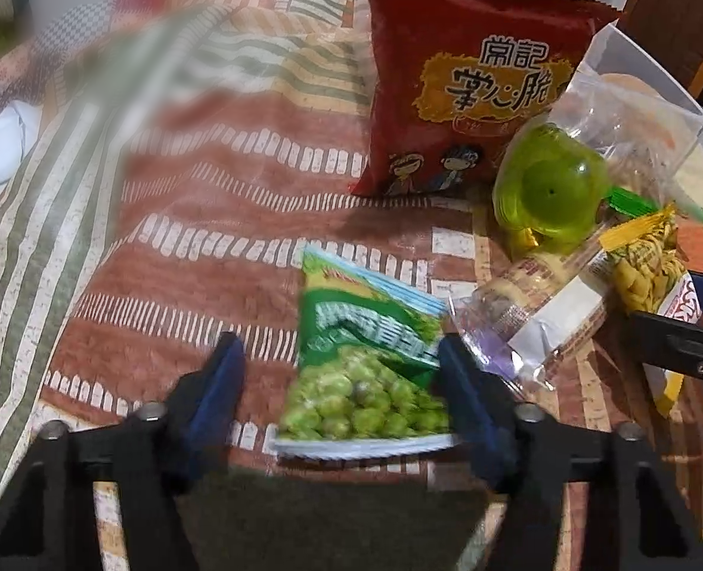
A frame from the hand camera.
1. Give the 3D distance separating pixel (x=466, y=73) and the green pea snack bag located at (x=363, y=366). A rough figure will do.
about 97 mm
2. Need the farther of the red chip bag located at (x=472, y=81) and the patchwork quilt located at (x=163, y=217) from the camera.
the patchwork quilt
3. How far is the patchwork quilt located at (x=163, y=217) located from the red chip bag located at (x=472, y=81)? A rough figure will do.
about 136 mm
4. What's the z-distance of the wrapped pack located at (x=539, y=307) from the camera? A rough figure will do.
about 116 mm
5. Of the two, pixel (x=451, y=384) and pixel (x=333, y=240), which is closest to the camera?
pixel (x=451, y=384)
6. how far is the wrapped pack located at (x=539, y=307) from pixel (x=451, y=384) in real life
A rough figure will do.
about 43 mm
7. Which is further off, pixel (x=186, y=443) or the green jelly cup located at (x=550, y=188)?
the green jelly cup located at (x=550, y=188)
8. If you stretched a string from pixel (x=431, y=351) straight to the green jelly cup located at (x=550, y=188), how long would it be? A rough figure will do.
about 78 mm
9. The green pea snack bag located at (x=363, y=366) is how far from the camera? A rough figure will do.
about 108 mm
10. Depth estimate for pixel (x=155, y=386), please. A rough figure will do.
about 109 mm
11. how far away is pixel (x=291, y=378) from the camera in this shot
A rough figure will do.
about 114 mm
